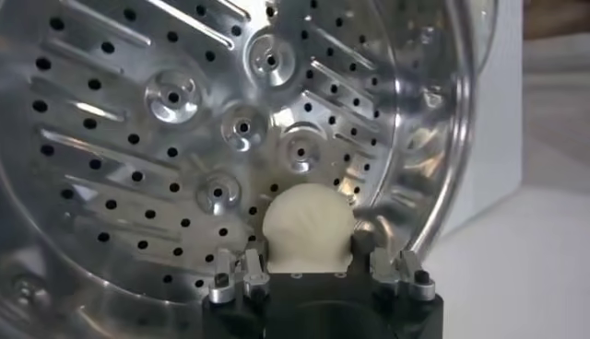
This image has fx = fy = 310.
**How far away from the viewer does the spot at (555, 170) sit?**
27.5 in.

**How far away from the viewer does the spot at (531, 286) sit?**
18.3 in.

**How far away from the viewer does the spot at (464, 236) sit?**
22.9 in.

